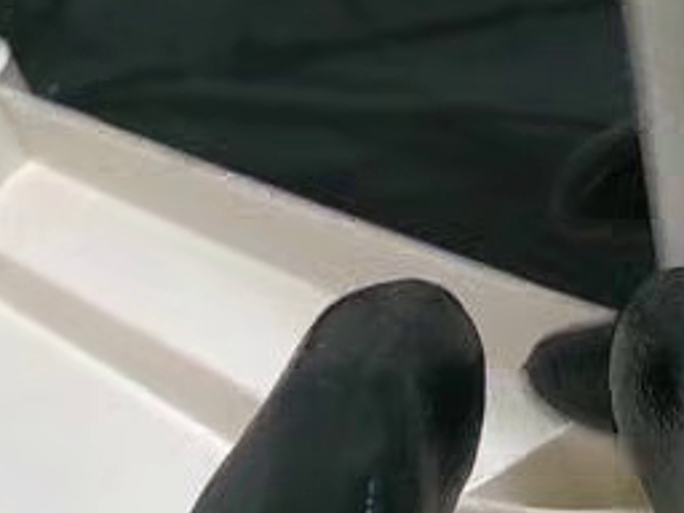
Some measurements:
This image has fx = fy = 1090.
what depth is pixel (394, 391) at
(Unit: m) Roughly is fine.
0.08 metres
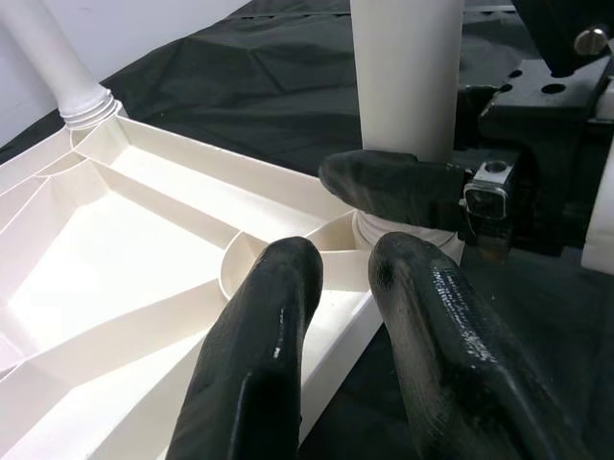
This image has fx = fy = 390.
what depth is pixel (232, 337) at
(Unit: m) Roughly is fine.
0.06 metres
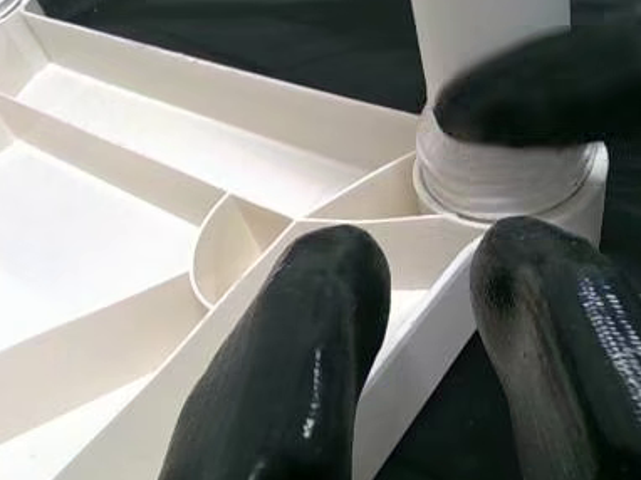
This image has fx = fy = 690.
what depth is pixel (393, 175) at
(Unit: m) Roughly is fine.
0.20 metres
